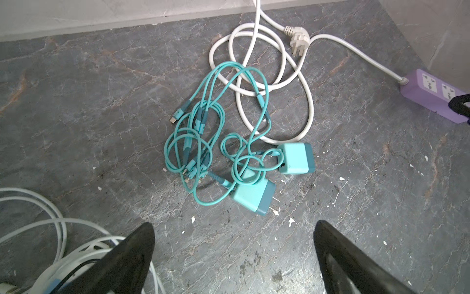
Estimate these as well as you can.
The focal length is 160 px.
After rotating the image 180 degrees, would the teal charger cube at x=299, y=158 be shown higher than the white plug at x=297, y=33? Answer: yes
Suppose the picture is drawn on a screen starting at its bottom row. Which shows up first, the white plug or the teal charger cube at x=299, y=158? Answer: the teal charger cube
